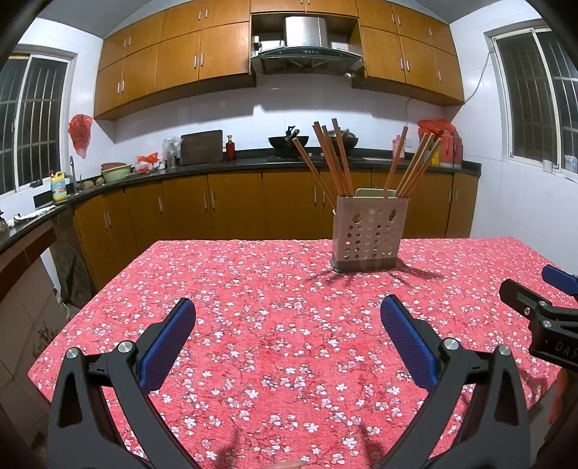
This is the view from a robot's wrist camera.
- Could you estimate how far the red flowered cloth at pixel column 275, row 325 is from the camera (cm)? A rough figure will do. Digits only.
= 28
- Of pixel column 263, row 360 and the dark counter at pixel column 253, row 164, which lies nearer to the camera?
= pixel column 263, row 360
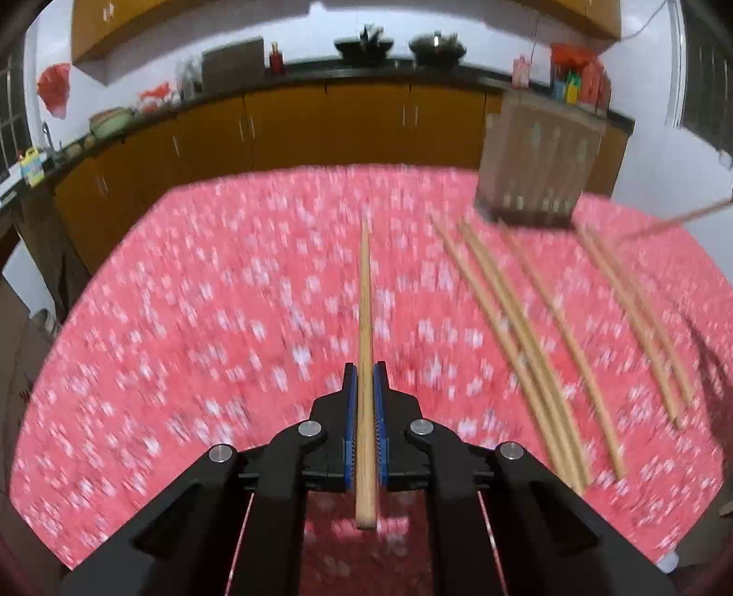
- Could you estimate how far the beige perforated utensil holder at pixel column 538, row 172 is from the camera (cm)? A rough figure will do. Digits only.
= 25
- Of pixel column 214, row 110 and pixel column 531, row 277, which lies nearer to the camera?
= pixel column 531, row 277
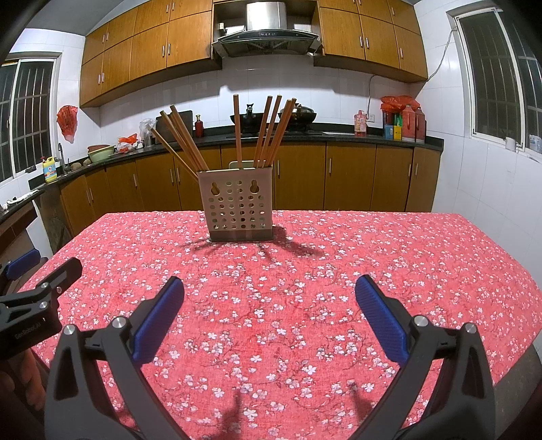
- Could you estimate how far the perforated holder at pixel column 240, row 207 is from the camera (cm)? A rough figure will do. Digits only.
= 38
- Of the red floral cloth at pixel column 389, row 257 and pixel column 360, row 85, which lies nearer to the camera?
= red floral cloth at pixel column 389, row 257
